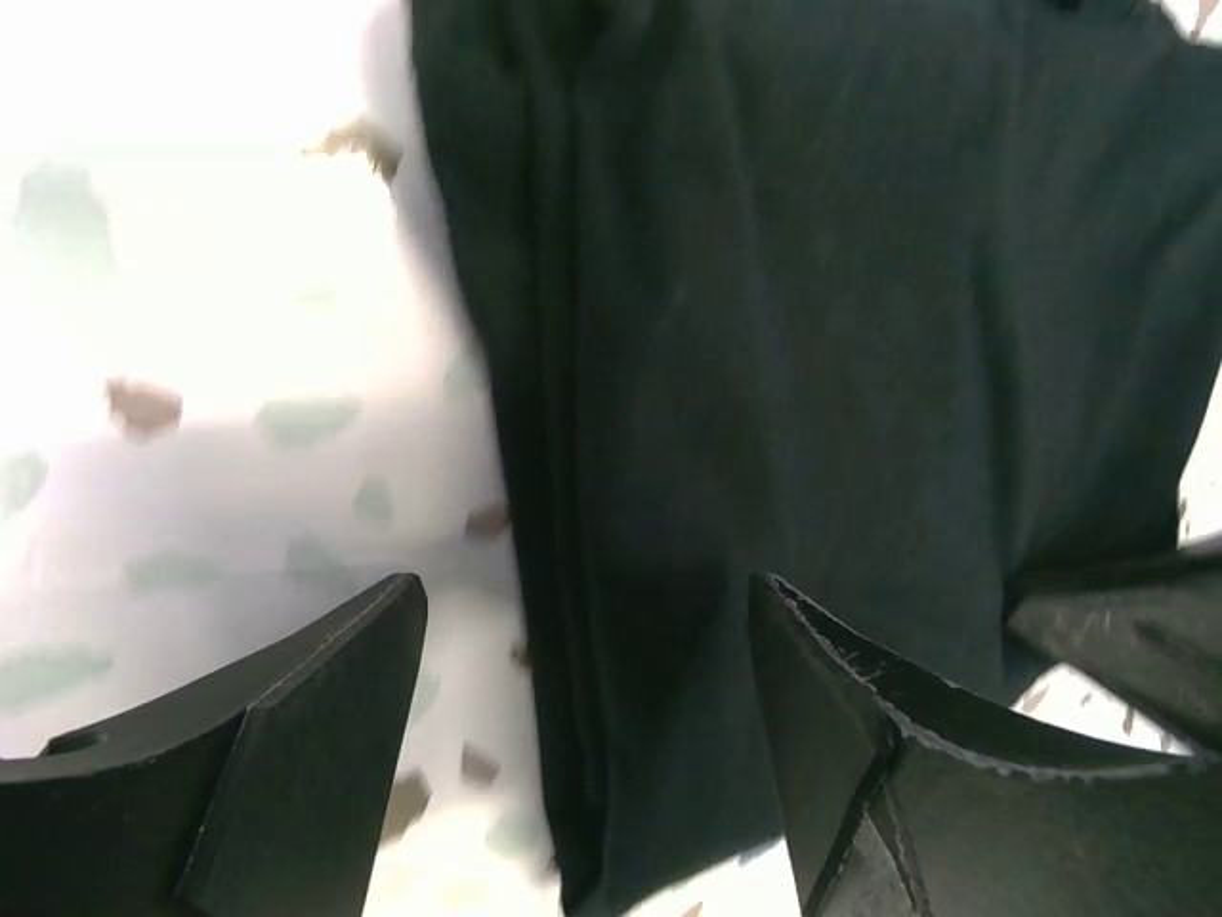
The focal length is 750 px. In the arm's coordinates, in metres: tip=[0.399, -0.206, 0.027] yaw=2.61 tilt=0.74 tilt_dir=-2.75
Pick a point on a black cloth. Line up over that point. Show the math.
Black cloth: at (842, 285)
Where the gripper would land: (565, 573)
Gap right in the image ~ 0.070 m
Gap up in the image ~ 0.058 m
Image right, in the arm's axes = (cos(yaw), sin(yaw)) = (cos(2.61), sin(2.61)) = (-0.862, 0.507)
Image up, in the arm's axes = (-sin(yaw), cos(yaw)) = (-0.507, -0.862)
Move = gap right * image right + gap up * image up = 0.070 * (-0.862, 0.507) + 0.058 * (-0.507, -0.862) = (-0.090, -0.015) m
New position = tip + move = (0.399, -0.206) + (-0.090, -0.015) = (0.309, -0.221) m
Distance to move = sqrt((-0.090)**2 + (-0.015)**2) = 0.091 m
Lined up already (within 0.02 m)? 0.091 >= 0.02, so no
